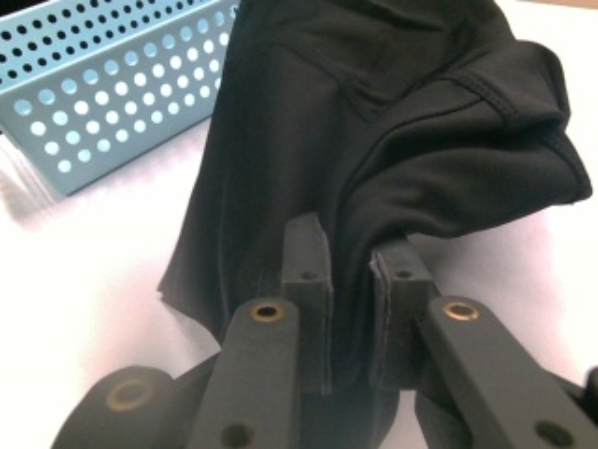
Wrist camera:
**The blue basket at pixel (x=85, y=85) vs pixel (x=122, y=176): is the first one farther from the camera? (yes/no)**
no

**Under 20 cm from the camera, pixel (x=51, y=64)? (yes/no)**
no

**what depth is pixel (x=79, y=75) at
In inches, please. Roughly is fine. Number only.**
10

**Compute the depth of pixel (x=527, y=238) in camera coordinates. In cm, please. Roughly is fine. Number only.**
21

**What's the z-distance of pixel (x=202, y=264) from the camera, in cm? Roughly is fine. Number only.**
18

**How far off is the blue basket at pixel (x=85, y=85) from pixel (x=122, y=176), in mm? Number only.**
70

